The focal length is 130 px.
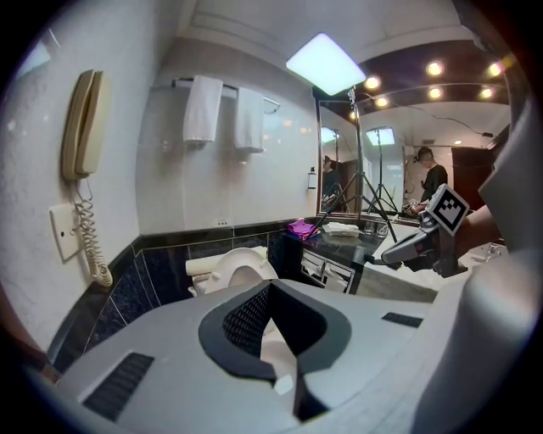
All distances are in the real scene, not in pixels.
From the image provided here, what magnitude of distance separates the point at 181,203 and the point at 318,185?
0.980 meters

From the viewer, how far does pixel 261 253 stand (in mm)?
695

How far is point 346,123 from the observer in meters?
1.183

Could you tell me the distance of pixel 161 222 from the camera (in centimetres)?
48.5

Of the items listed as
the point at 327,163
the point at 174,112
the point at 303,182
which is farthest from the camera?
the point at 327,163

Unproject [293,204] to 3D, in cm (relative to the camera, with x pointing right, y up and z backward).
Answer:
(17.5, 7.2, -89.4)

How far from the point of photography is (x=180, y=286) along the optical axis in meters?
0.552

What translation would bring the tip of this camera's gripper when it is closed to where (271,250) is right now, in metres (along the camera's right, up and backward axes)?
(0.010, -0.189, -0.738)

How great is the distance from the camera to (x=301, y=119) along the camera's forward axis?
0.831 metres

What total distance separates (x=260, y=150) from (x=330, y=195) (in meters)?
0.830

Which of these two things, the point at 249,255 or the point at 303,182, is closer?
the point at 249,255

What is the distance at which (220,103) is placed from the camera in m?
0.526

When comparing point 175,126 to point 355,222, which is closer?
point 175,126

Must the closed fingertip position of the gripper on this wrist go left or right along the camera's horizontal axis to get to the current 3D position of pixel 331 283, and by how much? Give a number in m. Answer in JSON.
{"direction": "right", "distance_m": 0.310}

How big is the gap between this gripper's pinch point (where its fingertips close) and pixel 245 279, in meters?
0.482

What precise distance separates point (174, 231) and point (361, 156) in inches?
44.29

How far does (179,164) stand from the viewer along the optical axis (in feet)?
1.610

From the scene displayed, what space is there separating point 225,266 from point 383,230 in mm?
1080

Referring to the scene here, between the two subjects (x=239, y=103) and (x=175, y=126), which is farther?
(x=239, y=103)

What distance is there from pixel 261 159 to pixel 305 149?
16.02 inches

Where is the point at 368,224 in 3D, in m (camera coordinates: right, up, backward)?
(0.792, -0.075, -0.872)

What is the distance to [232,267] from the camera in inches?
18.92

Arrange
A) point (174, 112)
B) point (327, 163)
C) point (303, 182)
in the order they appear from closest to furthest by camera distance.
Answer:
point (174, 112)
point (303, 182)
point (327, 163)

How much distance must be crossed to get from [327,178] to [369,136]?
763mm

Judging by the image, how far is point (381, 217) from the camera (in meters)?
0.813

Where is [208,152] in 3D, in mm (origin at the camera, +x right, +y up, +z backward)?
(-295, 304, -551)

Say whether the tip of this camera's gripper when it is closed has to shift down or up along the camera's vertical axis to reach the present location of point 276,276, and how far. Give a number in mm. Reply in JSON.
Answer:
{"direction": "down", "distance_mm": 241}
